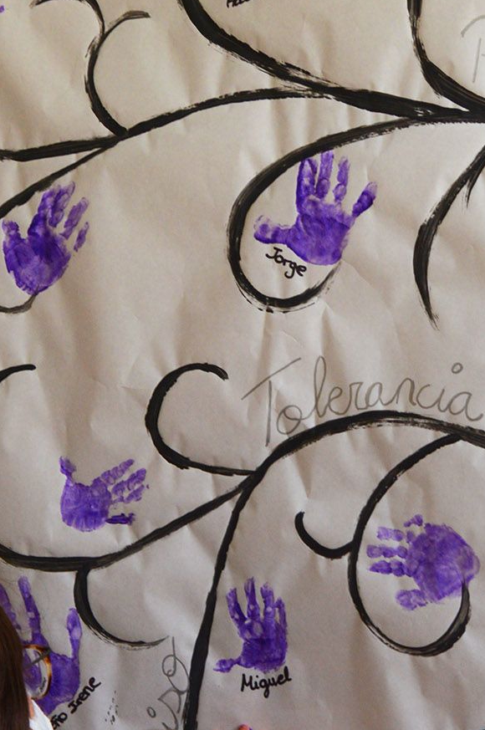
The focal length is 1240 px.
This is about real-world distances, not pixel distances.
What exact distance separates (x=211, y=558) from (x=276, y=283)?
1.02ft

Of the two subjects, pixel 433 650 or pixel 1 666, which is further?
pixel 433 650

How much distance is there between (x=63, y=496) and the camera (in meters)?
1.46

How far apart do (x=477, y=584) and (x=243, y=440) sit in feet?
1.01

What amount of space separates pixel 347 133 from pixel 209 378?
0.30 m

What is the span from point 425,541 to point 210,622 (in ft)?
0.87

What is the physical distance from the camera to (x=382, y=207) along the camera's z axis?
4.46ft

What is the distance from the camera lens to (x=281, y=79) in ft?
4.68

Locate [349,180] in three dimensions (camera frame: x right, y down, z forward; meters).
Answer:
(0.12, -0.20, 1.38)

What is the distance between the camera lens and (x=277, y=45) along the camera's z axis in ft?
4.70

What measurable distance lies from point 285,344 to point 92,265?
0.26 m

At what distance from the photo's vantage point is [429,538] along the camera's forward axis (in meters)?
1.29

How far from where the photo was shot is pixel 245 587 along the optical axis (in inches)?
53.6

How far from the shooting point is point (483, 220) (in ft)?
4.31

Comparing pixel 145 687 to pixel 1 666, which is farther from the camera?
pixel 145 687

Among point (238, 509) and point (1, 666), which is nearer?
point (1, 666)

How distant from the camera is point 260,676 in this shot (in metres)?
1.34

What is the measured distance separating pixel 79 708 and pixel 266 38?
0.79m

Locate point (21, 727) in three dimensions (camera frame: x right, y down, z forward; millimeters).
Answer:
(-178, 288, 968)

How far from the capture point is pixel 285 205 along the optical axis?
4.60 feet

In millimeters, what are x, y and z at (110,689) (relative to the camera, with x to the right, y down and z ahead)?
(-154, 374, 1406)
